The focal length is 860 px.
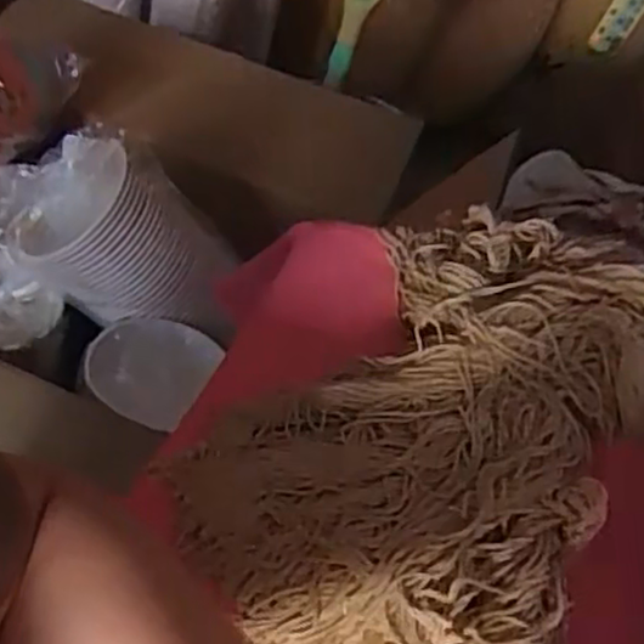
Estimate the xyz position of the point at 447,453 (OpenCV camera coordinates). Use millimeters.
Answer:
(66, 71, 469)

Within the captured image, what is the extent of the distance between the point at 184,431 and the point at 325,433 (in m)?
0.08

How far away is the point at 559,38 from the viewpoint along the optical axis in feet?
7.13

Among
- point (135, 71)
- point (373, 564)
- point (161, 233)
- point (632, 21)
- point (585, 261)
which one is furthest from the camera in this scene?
point (632, 21)

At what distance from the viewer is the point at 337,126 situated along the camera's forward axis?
129.0cm

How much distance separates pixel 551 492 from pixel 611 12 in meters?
1.95

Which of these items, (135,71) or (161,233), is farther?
(135,71)

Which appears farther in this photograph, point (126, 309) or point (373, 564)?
point (126, 309)

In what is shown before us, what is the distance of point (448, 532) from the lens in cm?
43.7

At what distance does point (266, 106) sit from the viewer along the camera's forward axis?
127.3cm

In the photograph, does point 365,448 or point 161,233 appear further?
point 161,233

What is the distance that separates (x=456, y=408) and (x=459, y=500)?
0.06 meters

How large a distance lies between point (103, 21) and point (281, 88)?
0.994 feet

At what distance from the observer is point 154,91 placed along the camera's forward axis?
124.3 centimetres

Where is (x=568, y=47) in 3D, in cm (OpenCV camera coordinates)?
(57.1, -64.4, 220.9)

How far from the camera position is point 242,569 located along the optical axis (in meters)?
0.42

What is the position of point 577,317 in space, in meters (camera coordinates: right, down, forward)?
(0.153, -0.001, 0.553)

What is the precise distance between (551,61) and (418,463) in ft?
6.42

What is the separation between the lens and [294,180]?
1.25 meters

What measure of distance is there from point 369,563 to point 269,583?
0.05m

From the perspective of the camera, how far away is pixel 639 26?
2184 mm

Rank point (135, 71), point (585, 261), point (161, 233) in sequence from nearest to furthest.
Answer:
1. point (585, 261)
2. point (161, 233)
3. point (135, 71)

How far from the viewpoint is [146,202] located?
0.93 metres
